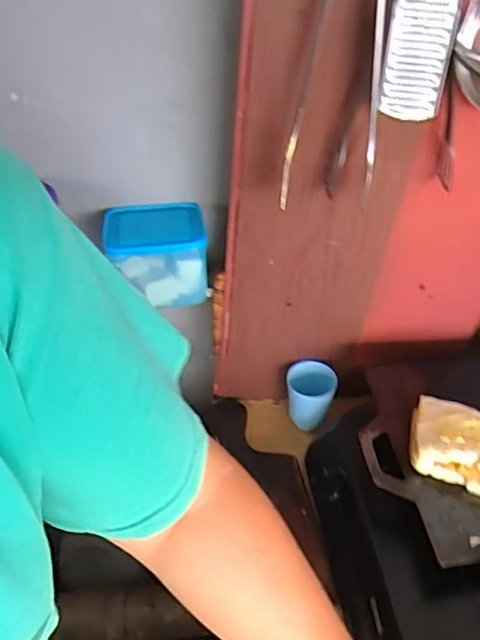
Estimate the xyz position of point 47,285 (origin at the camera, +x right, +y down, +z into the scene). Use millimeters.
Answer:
(-86, -15, 272)

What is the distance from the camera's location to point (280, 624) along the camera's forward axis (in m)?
0.387

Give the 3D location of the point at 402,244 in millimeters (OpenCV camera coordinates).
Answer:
(212, -98, 757)

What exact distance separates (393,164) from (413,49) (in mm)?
111

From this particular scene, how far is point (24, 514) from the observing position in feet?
0.921

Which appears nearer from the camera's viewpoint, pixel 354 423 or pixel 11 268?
pixel 11 268

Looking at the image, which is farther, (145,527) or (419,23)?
(419,23)

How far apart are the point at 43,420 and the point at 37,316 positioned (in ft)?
0.173

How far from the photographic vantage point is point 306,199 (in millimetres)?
708

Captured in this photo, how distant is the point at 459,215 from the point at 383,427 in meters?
0.299

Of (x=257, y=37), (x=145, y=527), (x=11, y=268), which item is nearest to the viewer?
(x=11, y=268)

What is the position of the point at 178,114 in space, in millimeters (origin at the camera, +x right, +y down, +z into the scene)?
(-80, -273, 819)

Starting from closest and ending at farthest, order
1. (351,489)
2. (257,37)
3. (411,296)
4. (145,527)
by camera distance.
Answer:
(145,527)
(257,37)
(351,489)
(411,296)

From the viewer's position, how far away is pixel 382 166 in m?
0.652

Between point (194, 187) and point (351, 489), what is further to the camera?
point (194, 187)

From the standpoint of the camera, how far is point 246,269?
0.827 m

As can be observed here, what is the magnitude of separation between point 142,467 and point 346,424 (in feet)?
1.851

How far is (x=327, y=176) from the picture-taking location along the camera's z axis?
703mm

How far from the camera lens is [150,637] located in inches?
48.20

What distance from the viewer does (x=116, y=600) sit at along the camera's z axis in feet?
4.074

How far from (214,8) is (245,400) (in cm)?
57.0

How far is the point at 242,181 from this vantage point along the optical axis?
734 millimetres

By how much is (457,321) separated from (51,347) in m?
0.743
